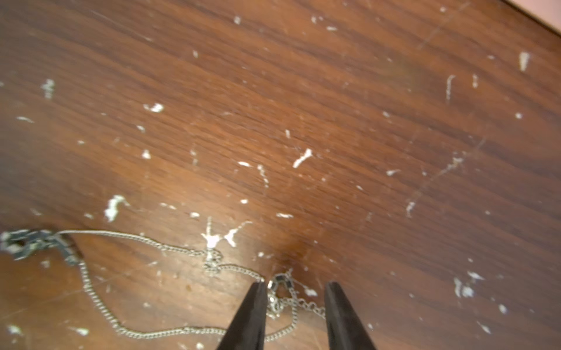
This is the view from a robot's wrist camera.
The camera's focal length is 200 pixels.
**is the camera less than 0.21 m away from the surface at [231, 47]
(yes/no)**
Yes

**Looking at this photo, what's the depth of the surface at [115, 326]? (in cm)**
About 11.0 cm from the camera.

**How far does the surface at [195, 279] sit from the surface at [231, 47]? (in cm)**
About 12.7 cm.

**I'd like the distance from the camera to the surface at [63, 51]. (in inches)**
It's about 4.3 in away.

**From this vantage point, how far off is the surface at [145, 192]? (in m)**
0.112 m.

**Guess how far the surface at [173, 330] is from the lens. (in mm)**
Approximately 111 mm.

